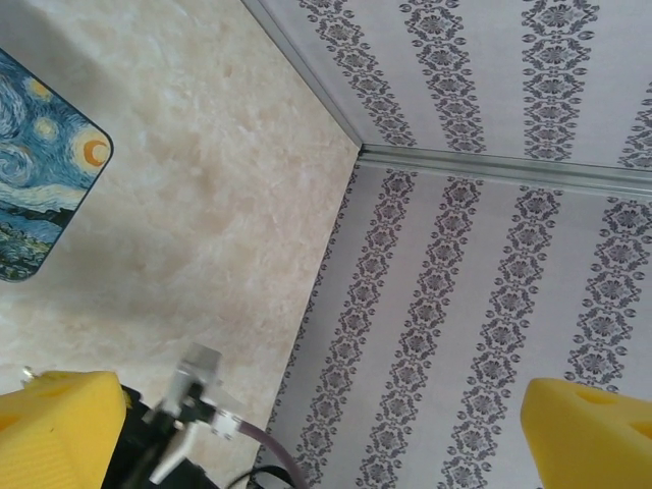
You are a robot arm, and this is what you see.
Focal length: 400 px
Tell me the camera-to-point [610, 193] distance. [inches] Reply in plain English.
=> Depth: 26.0 in.
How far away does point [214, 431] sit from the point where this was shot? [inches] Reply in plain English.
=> Approximately 10.0 in.
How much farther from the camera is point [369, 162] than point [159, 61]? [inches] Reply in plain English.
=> The gap is 18.4 in.
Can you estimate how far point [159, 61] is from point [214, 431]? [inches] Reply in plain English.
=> Close to 14.3 in.
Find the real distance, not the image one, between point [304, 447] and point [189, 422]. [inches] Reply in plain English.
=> Estimated: 23.4 in.
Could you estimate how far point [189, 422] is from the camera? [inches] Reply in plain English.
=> It's about 10.2 in away.
